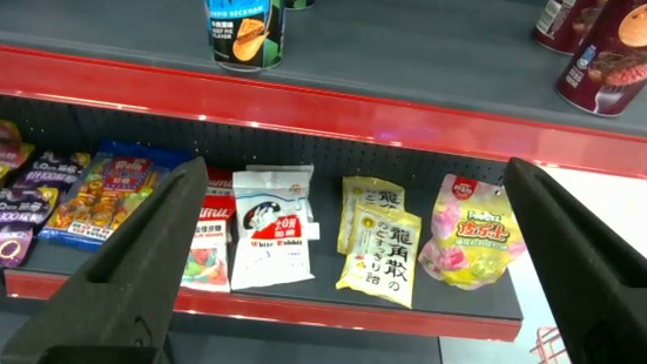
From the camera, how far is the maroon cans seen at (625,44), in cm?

The depth is 33.8 centimeters.

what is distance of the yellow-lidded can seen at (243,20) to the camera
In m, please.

Around 0.307 meters.

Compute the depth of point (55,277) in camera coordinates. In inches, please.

Point (55,277) sits about 24.7 inches away.

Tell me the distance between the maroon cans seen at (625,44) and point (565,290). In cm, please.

About 34.6 centimeters, straight-line.

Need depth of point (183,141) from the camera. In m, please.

0.788 meters from the camera.

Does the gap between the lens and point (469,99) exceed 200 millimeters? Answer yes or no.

yes

